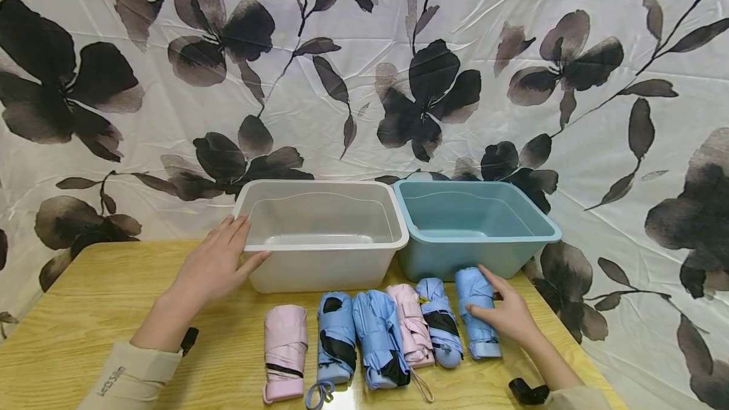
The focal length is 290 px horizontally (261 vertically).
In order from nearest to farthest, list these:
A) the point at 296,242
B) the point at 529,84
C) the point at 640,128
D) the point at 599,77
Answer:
the point at 640,128 → the point at 599,77 → the point at 529,84 → the point at 296,242

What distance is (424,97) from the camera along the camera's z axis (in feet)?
1.892

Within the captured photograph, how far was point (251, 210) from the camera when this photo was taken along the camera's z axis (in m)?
0.642

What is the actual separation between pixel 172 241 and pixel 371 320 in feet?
1.717

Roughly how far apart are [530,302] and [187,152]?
0.798 metres

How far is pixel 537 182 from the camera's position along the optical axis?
0.661m

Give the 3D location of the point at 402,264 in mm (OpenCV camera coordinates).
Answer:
(88, 154, 684)

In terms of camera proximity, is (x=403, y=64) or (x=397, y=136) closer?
(x=403, y=64)

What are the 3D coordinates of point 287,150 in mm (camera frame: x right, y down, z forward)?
(-159, -125, 604)

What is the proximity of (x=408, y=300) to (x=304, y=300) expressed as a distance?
208 mm

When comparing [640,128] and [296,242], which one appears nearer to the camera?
[640,128]

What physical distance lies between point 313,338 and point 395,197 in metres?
0.337

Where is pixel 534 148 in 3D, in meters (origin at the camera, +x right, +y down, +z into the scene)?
(0.376, -0.139, 0.639)

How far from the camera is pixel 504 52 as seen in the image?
545 millimetres

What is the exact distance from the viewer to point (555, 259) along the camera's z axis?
24.50 inches

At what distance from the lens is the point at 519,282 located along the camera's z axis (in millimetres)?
686

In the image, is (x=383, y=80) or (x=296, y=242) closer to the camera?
(x=383, y=80)

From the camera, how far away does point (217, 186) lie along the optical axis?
0.637 meters

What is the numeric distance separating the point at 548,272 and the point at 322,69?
2.154 ft

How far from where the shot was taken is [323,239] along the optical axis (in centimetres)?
73.2

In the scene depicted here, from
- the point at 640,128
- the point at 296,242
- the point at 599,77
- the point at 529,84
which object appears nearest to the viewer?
the point at 640,128

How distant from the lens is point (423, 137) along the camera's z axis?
634mm

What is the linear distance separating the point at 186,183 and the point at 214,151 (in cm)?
10.5
